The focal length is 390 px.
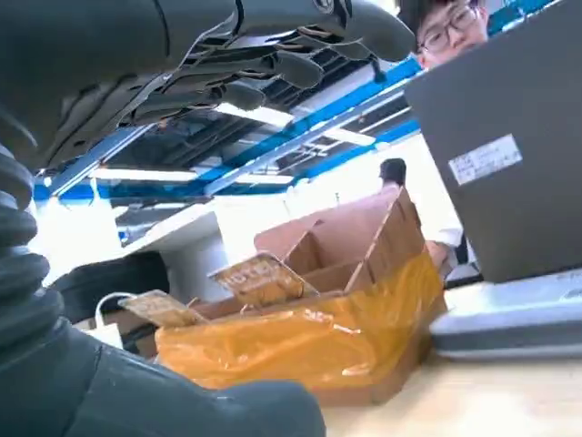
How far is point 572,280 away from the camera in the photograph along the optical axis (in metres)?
0.223

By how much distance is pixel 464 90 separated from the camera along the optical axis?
1.180 feet

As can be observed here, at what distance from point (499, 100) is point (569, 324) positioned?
0.235 metres

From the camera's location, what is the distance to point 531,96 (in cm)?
33.3

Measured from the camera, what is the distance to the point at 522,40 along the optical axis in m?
0.328

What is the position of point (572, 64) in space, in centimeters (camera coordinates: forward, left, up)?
(31.3, -23.8, 13.1)

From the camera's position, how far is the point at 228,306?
325mm

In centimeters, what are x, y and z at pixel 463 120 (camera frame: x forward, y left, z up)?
(36.7, -16.6, 9.4)

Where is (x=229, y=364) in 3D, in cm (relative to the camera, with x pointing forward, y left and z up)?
(28.5, 4.4, -10.6)

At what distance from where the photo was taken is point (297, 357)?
0.249 meters

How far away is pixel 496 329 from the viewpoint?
0.701 feet

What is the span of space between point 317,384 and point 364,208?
160 mm

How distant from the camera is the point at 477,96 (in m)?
0.355

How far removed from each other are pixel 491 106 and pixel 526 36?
2.44 inches

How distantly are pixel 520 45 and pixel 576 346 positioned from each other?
267 mm

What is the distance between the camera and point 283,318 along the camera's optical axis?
25.1 centimetres
